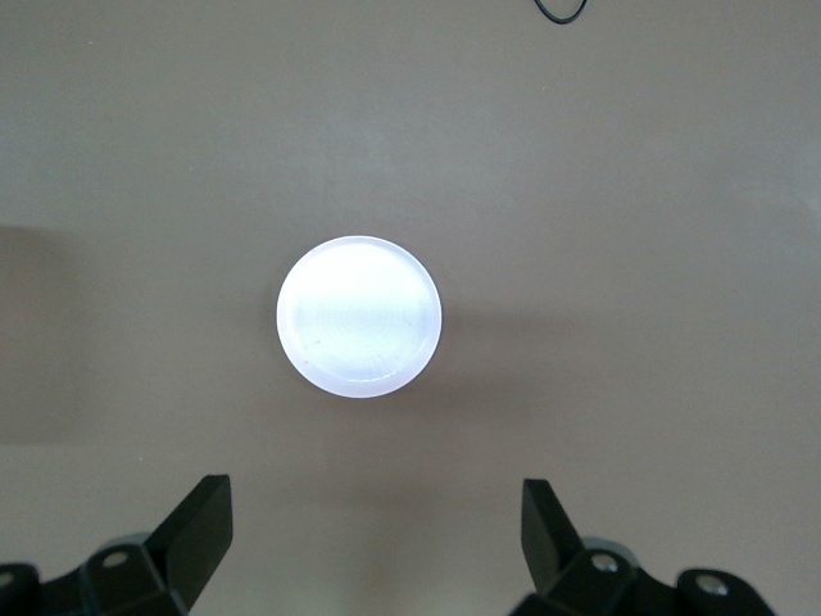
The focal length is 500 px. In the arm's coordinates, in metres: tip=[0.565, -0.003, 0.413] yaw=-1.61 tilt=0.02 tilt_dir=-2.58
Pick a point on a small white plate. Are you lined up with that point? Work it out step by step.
Small white plate: pixel (357, 307)
Spot straight below the gripper: (396, 315)
Error right in the picture ≈ -0.043 m
Error up in the picture ≈ 0.008 m
Picture right, in the arm's axes = (cos(yaw), sin(yaw)) = (cos(-1.61), sin(-1.61)) = (-0.039, -0.999)
Picture up, in the arm's axes = (-sin(yaw), cos(yaw)) = (0.999, -0.039)
Move = error right × picture right + error up × picture up = -0.043 × (-0.039, -0.999) + 0.008 × (0.999, -0.039) = (0.010, 0.043) m
Goal = tip + move = (0.565, -0.003) + (0.010, 0.043) = (0.575, 0.040) m
Length of the move = √(0.010² + 0.043²) = 0.044 m
Lined up (within 0.02 m)? 0.044 ≥ 0.02, so no
